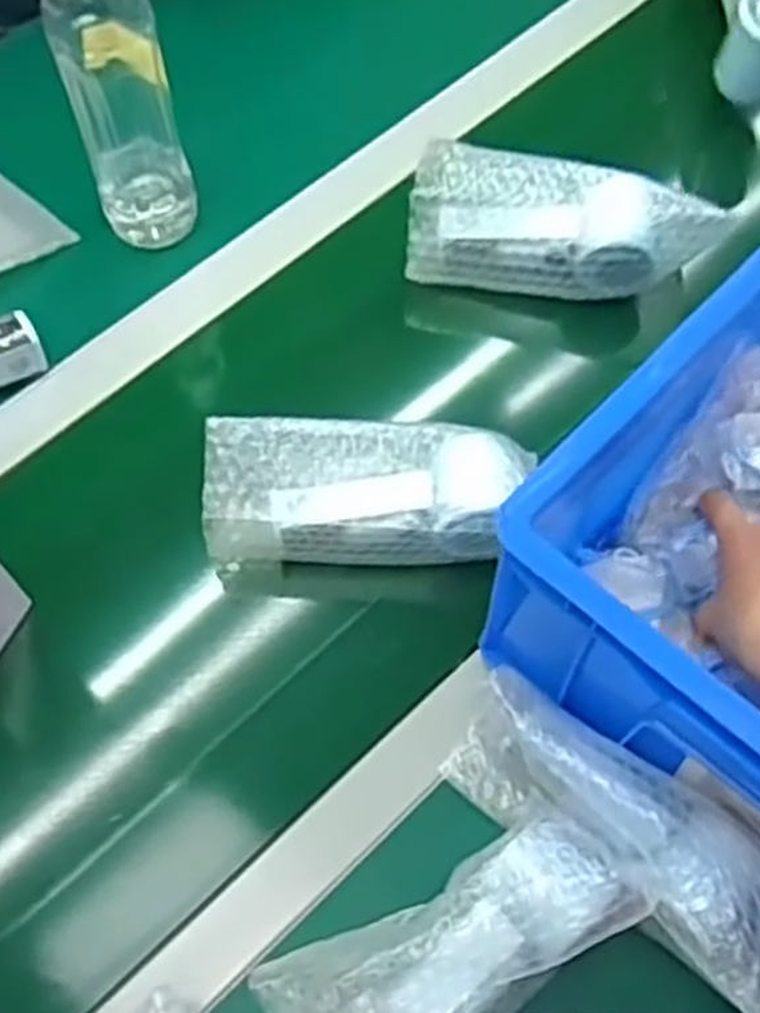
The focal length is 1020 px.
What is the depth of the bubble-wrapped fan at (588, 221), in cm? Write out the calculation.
Opposite edges: (408, 194), (715, 246)
Real span ≈ 21.7 cm
Apparent span = √((715 − 408)² + (246 − 194)²) = 311 px
Distance from the camera = focal length × real span / apparent span = 1020 × 21.7 / 311 = 71.2 cm
